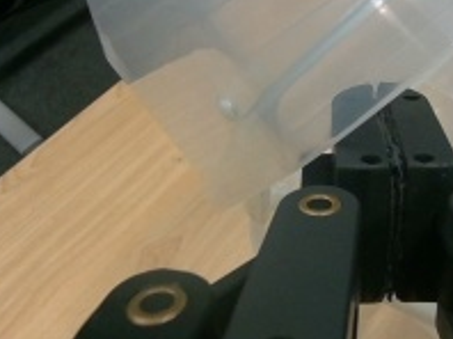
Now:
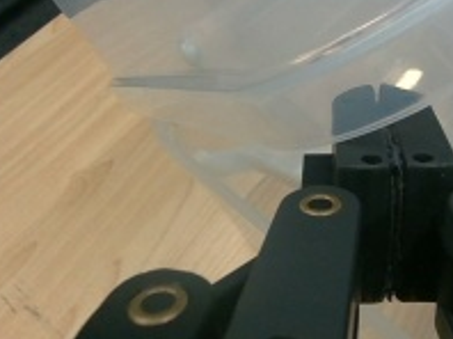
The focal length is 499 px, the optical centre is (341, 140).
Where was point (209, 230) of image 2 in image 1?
hidden
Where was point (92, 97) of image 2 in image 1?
[159, 167]
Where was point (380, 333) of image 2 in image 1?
out of view
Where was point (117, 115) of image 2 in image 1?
[185, 188]
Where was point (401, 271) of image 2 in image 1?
on the gripper
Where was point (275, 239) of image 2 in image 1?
on the gripper
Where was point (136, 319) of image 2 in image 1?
on the gripper
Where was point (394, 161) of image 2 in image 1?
on the gripper
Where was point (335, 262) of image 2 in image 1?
on the gripper
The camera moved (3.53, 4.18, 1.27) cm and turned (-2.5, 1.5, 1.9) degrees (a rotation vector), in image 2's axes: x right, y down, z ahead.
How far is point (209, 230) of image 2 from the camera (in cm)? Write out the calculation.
In image 1: hidden, so can't triangulate
Depth by eye ≈ 28.8 cm
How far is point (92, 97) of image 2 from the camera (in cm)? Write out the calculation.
In image 1: (159, 167)
Lens distortion: small
Without the rotation = (159, 167) rotated by (2.5, -1.5, -1.9) degrees = (145, 152)
Parallax in y = 152 - 97 = 55 px
Pixels from centre = 152 - 140 = 12 px
Depth = (focal length × move down - pixels from centre × move ahead) / parallax = (499 × 4.18 - 12 × 1.27) / 55 = (2085.82 - 15.24) / 55 = 2070.58 / 55 = 37.6 cm
